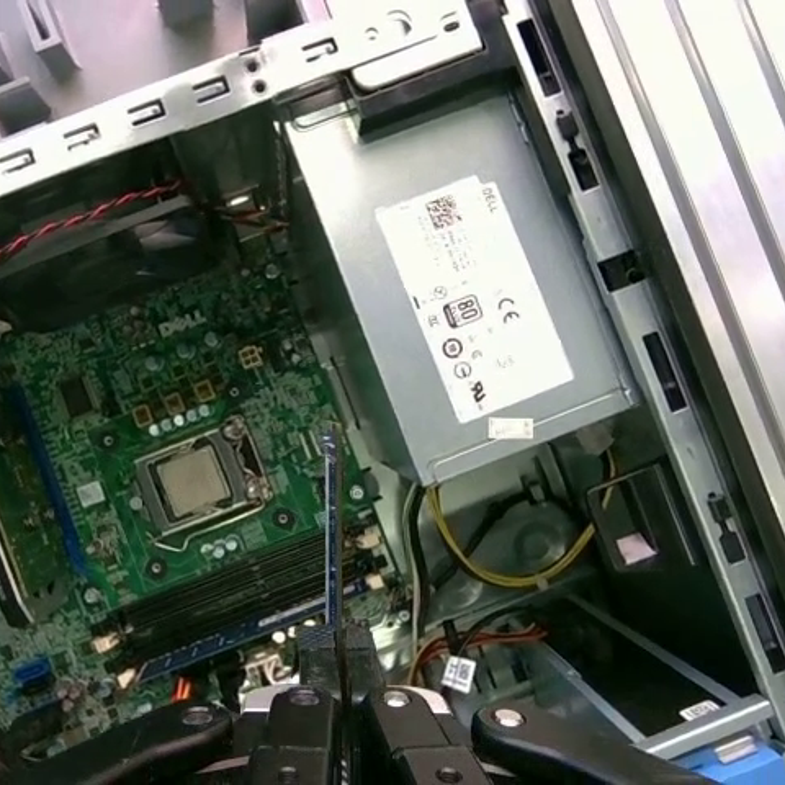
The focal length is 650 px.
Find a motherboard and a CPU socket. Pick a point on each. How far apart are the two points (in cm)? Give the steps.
Motherboard: pixel (108, 475), depth ≈ 35.8 cm
CPU socket: pixel (203, 483), depth ≈ 35.3 cm
Offset across the image ≈ 5.3 cm
Depth offset = 35.8 − 35.3 = 0.5 cm
Distance = √(offset across the image² + depth offset²) = √(5.3² + 0.5²) = 5.3 cm
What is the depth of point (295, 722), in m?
0.103
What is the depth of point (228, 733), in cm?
10.5
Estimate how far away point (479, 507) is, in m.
0.369
